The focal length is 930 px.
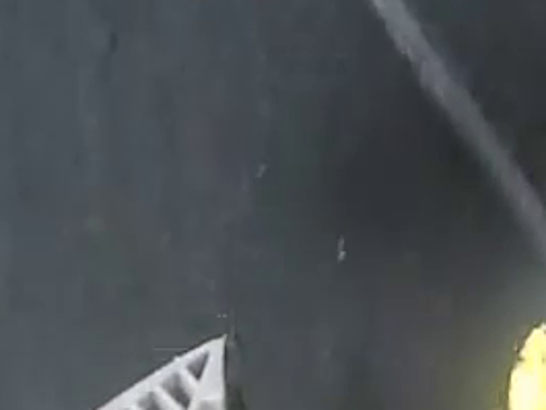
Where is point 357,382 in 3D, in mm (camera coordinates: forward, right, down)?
(154, 14, 29)

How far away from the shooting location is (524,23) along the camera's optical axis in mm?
144

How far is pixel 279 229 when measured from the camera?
150 millimetres

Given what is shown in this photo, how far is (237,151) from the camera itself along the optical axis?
148 millimetres

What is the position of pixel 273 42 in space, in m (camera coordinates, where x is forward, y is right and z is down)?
(0.146, 0.000, -0.025)

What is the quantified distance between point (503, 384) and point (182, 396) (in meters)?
0.061

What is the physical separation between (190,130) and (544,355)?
64 millimetres

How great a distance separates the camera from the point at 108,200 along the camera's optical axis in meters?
0.150

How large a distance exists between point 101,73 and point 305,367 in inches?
2.25

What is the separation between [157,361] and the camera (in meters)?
0.154

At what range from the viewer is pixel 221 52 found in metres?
0.146

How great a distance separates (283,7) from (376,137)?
24 mm

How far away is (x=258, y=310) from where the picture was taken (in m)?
0.152

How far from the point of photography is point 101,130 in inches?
5.85

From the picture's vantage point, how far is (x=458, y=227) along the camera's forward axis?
0.489 ft

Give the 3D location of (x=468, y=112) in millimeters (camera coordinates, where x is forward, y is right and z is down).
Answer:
(146, 31, -15)

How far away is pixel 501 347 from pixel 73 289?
70 millimetres
